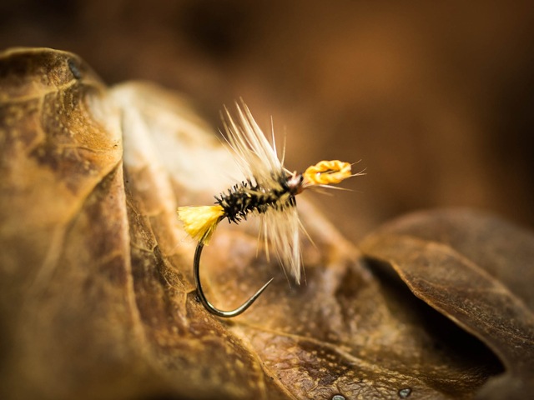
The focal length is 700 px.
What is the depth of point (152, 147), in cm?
5.7
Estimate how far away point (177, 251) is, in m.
0.051
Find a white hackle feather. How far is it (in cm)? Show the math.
Location: (266, 179)
Opposite edges: (238, 104), (299, 281)
Apparent size = sqrt((299 - 238)^2 + (281 - 104)^2) = 187 px
Actual size: about 1.4 cm
Distance from the camera = focal length * actual size / apparent size = 700 * 1.4 / 187 = 5.2 cm
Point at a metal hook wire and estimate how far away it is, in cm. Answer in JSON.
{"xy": [204, 297], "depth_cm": 4.9}
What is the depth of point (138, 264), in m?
0.045
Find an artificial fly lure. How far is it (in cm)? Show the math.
Location: (259, 201)
Opposite edges: (211, 312), (273, 134)
Apparent size = sqrt((273 - 211)^2 + (312 - 134)^2) = 188 px
Actual size: about 1.4 cm
Distance from the camera = focal length * actual size / apparent size = 700 * 1.4 / 188 = 5.2 cm
